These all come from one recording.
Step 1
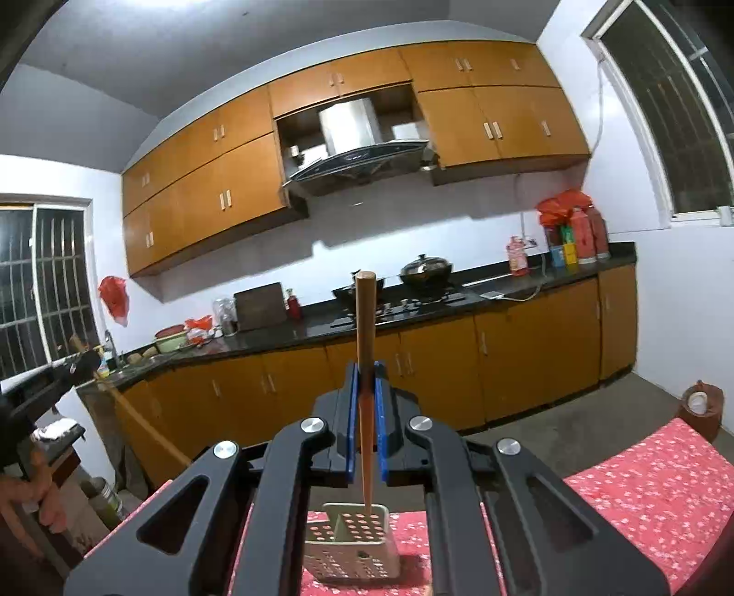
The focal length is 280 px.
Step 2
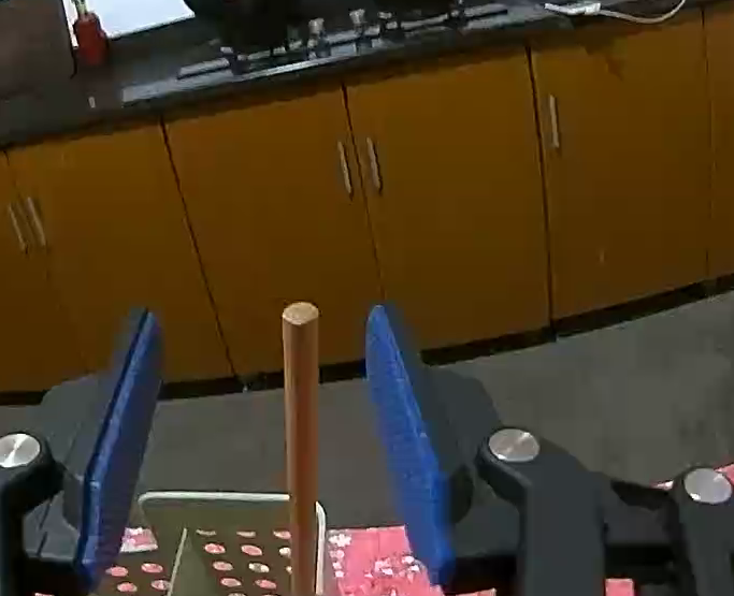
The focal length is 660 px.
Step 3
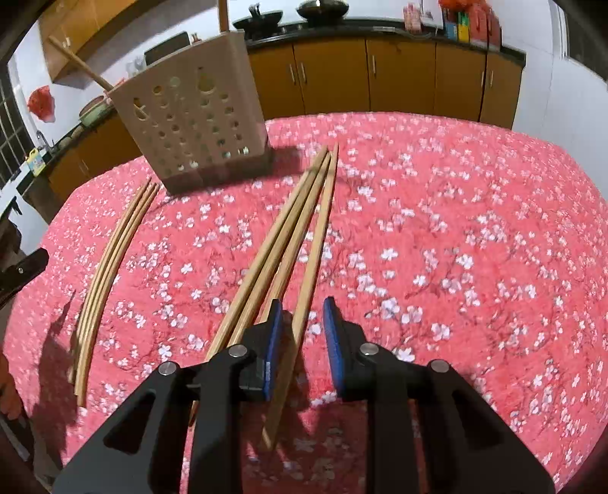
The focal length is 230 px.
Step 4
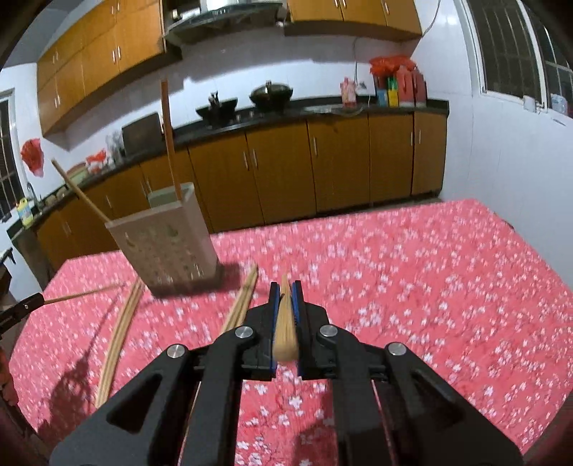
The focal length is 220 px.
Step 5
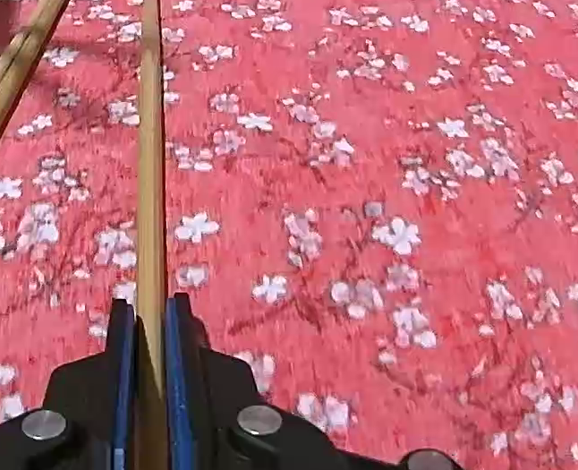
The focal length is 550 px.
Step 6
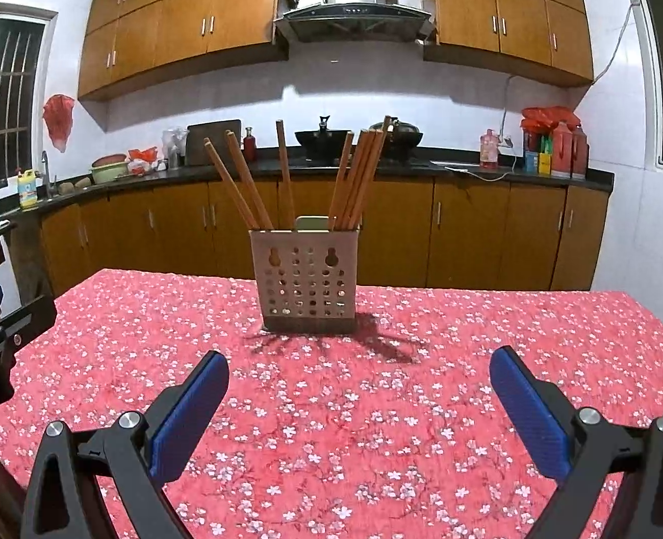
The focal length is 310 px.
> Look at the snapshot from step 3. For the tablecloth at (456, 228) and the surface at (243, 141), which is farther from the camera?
the surface at (243, 141)
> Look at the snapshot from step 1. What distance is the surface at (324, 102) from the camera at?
1.44 m
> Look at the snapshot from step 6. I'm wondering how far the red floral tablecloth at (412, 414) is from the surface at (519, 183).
1.50 m
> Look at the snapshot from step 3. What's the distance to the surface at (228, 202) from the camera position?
0.20 m
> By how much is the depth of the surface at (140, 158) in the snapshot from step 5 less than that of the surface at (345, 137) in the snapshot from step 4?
1.13 m
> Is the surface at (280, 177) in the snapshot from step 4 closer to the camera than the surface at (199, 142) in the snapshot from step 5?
no
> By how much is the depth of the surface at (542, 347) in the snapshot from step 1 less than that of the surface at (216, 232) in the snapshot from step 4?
0.30 m
